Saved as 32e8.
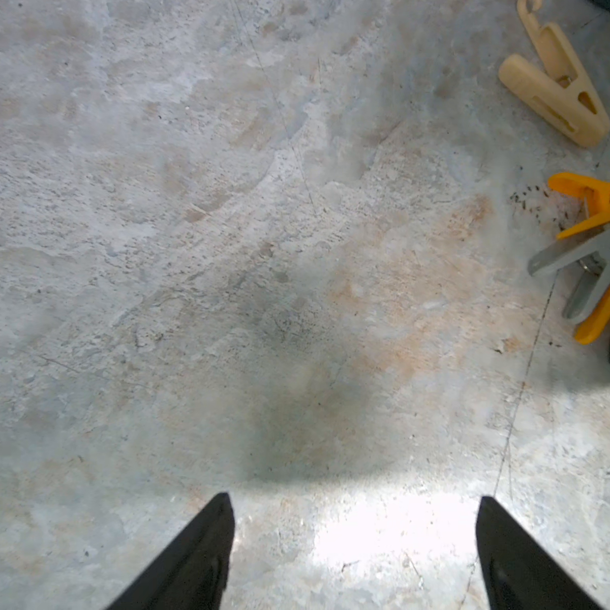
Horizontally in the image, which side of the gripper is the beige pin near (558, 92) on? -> right
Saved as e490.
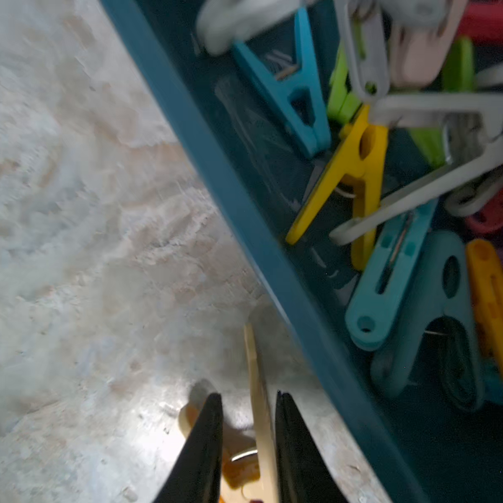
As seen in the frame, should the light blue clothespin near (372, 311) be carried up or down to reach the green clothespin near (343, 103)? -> up
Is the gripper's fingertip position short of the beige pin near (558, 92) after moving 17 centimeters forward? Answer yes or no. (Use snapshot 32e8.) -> no
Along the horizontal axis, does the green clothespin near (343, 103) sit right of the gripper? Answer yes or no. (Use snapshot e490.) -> yes
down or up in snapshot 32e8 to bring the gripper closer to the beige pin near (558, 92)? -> up
